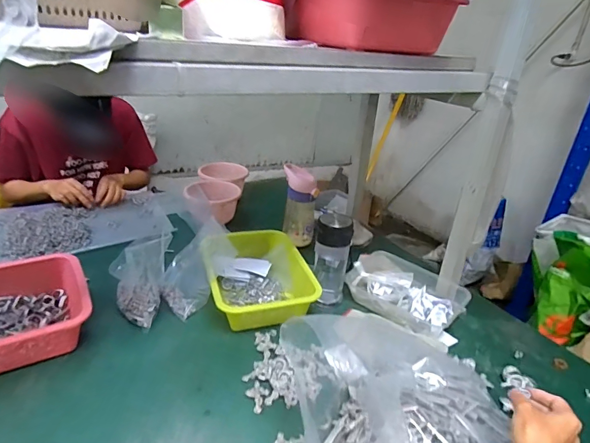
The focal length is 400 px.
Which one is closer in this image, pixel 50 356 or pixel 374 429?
pixel 374 429

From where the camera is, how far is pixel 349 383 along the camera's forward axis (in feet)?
1.988

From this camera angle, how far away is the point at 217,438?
528 millimetres

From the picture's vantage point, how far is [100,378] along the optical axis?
0.597m

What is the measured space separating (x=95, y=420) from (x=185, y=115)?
171.2 cm

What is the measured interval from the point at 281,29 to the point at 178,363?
21.40 inches

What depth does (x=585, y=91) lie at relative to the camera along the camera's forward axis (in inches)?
73.46

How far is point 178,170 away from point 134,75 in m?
1.794

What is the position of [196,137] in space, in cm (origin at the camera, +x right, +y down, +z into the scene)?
(-52.4, -44.5, 211.1)

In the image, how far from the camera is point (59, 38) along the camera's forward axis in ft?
1.152

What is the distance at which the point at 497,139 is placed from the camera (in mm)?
683

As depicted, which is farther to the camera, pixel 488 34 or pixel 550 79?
pixel 550 79

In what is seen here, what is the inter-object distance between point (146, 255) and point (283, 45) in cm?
42.1

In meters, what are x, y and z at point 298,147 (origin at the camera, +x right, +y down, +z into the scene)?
(0.019, -0.463, 2.470)

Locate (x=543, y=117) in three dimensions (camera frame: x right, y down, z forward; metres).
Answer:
(1.280, -0.537, 2.040)

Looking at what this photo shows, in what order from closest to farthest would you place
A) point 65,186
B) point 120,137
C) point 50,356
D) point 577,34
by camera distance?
point 50,356 → point 65,186 → point 120,137 → point 577,34

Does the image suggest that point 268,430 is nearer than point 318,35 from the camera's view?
Yes

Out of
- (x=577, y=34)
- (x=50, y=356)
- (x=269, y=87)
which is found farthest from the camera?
(x=577, y=34)

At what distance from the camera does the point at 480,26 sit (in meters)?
0.744

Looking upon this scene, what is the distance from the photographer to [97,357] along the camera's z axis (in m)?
0.633

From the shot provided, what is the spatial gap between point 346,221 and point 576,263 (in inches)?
46.32

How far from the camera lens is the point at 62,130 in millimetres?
1131

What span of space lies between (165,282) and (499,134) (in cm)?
67.5
